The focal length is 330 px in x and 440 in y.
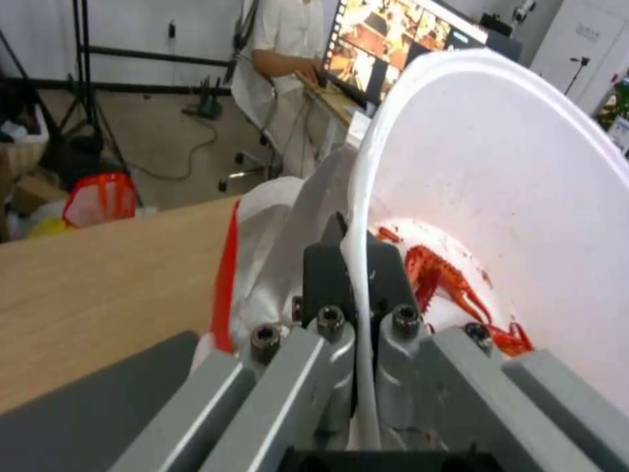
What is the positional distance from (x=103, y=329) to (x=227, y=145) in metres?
2.320

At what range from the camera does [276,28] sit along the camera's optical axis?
182.6 centimetres

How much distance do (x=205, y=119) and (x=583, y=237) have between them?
2.965 meters

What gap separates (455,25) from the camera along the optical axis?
131.5cm

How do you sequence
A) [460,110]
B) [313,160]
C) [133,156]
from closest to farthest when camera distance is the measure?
[460,110]
[313,160]
[133,156]

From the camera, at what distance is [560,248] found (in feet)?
0.653

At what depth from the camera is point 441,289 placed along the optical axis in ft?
0.663

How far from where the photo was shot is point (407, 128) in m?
0.179

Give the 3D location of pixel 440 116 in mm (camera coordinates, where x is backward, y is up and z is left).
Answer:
(-182, 50, -71)

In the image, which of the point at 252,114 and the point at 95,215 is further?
the point at 252,114

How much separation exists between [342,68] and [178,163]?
144.5 cm

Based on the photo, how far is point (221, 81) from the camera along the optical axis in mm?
3102

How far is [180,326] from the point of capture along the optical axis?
1.800 feet

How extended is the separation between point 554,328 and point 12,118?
2240 mm

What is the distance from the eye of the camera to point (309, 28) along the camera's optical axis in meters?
2.009

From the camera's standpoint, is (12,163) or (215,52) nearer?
(12,163)

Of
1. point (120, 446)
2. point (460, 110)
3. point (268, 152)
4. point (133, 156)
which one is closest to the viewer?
point (460, 110)

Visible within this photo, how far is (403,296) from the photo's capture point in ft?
0.355

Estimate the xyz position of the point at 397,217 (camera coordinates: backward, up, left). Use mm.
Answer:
(-211, 9, -53)

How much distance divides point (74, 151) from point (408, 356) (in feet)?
7.308

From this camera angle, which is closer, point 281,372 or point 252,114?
point 281,372

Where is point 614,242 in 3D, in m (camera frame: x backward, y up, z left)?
(-0.182, -0.003, -0.169)

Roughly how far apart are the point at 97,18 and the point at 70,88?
0.432m
